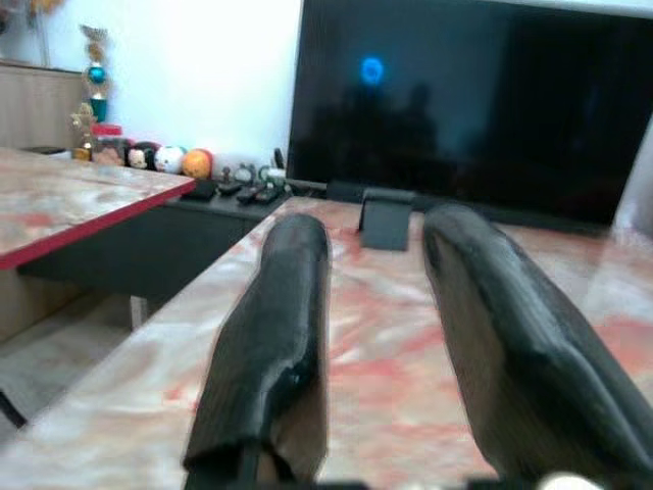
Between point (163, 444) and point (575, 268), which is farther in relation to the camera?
point (575, 268)

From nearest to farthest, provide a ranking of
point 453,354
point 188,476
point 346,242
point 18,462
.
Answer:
point 188,476 < point 453,354 < point 18,462 < point 346,242

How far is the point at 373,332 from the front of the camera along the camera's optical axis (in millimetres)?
370

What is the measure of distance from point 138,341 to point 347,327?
17.3 centimetres

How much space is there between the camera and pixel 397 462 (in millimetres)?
235

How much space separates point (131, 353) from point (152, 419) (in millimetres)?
72

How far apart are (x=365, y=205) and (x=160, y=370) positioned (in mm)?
377

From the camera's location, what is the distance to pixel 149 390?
268 millimetres

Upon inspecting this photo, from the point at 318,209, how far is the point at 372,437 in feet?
1.751

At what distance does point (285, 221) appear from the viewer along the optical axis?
0.321ft

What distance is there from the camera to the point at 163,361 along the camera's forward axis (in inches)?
11.69

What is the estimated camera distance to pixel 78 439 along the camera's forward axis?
22.6 centimetres

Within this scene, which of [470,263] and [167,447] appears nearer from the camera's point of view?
[470,263]

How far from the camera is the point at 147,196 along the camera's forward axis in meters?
0.705

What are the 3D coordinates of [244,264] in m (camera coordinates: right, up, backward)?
(-0.095, -0.026, -0.478)

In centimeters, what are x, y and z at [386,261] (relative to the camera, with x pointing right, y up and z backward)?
(7.8, -2.5, -54.2)

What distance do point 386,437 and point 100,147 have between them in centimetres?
157.1

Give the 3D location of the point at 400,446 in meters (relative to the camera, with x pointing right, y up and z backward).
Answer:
(0.044, -0.122, -0.247)

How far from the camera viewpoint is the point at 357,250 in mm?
573

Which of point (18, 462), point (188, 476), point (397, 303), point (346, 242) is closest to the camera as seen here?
point (188, 476)

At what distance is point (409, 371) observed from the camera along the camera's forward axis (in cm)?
32.0
